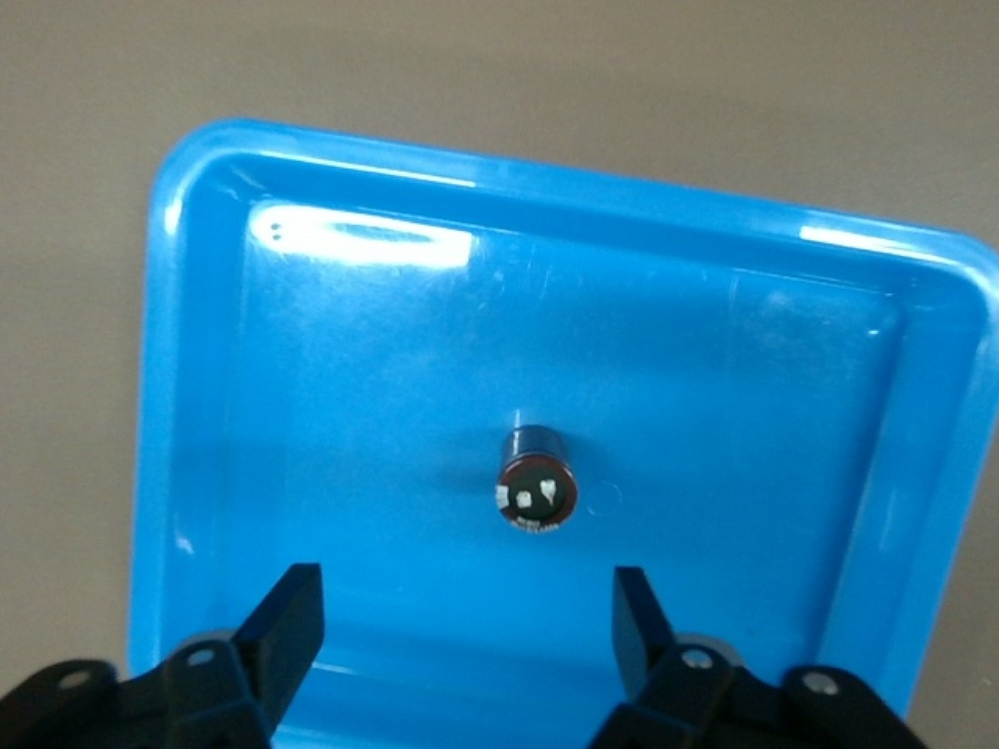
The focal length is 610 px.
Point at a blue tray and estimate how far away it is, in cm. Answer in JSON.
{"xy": [765, 378], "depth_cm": 26.2}
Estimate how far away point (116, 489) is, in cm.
28.1
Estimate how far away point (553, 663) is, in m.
0.288
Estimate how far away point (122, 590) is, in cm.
29.0
